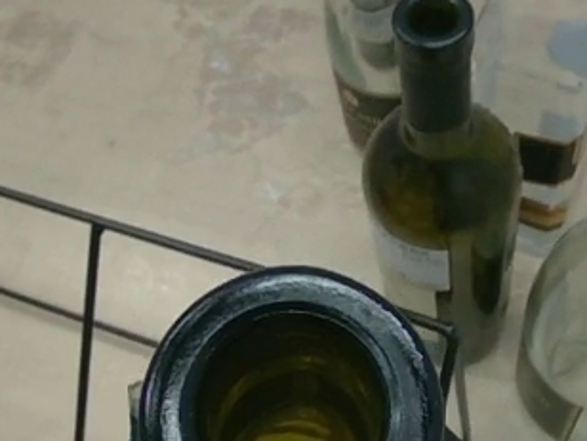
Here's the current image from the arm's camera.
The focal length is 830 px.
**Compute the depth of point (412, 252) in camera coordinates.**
38.2 centimetres.

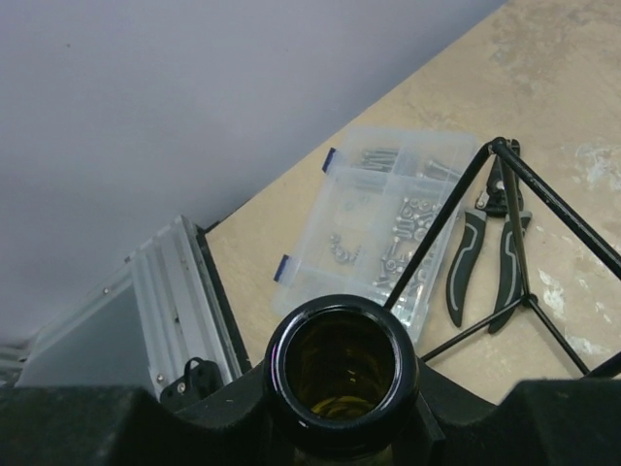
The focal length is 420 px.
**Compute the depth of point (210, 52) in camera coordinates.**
41.6 centimetres.

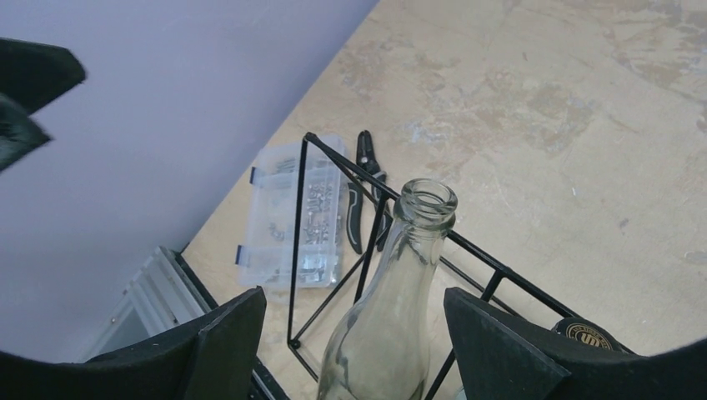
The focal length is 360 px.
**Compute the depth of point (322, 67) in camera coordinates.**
64.4 centimetres.

